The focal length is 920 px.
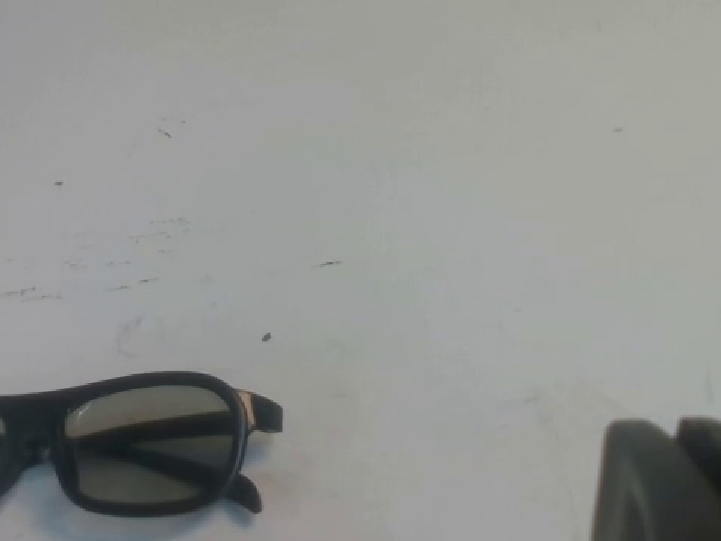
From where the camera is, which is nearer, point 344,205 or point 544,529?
point 544,529

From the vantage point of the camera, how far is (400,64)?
0.53 meters

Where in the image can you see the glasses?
(68, 440)

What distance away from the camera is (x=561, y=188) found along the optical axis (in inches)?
16.55

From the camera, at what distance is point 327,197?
1.446 feet

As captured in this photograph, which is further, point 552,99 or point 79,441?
point 552,99

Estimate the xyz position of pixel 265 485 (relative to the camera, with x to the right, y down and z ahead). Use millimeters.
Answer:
(-33, 75, 314)

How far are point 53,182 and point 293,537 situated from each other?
0.27 m

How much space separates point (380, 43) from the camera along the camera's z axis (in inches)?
21.76

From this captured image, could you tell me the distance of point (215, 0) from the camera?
24.77 inches

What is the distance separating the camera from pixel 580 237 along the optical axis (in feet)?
1.29

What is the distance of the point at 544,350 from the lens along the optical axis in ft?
1.13

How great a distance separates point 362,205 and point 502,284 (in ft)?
0.29

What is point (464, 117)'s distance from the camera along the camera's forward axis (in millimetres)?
478

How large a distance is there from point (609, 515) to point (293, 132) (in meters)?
0.39

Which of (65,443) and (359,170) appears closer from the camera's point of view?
(65,443)

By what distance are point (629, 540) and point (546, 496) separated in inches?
7.69

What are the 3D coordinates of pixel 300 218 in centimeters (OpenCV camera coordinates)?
(-2.8, -2.4, 43.1)
